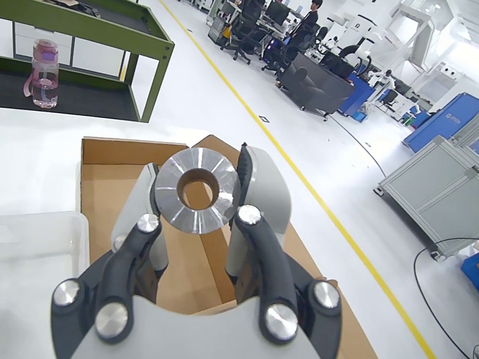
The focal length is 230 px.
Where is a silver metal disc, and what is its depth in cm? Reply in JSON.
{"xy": [188, 166], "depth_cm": 11.5}
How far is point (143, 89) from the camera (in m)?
1.929
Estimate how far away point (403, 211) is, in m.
2.460
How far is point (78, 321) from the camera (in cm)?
6.3
